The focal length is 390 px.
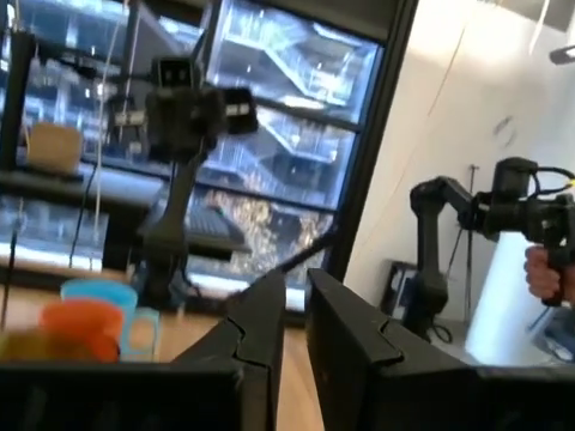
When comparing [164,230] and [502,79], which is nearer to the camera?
[164,230]

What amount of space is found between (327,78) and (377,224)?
3.479 ft

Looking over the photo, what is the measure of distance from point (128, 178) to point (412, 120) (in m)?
1.897

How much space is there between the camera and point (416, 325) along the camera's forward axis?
876 mm

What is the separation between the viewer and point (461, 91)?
2.529 m

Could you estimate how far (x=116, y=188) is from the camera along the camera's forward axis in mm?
1087

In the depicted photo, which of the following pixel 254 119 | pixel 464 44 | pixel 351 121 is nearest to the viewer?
pixel 254 119

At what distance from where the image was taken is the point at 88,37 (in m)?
2.421

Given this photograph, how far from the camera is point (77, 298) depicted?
41.7cm

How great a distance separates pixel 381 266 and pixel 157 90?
7.839 ft

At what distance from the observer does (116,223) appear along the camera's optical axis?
0.999m

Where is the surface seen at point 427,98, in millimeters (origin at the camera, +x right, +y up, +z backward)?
(872, 735, -2511)

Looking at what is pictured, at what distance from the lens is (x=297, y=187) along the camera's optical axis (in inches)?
109.67

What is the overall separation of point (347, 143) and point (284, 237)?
81.7 centimetres

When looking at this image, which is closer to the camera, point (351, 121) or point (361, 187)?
point (361, 187)

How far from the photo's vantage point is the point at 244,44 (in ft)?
8.492

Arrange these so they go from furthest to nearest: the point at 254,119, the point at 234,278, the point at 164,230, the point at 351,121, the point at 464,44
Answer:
the point at 351,121
the point at 464,44
the point at 234,278
the point at 164,230
the point at 254,119

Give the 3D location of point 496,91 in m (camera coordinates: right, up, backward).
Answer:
(1.317, 0.785, -2.549)

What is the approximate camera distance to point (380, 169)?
2.559 meters

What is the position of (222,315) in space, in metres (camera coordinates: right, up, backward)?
(-0.137, -0.209, -0.799)

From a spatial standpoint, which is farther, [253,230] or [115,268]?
[253,230]

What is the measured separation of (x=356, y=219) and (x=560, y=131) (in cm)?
220.9

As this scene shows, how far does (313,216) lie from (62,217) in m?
1.995
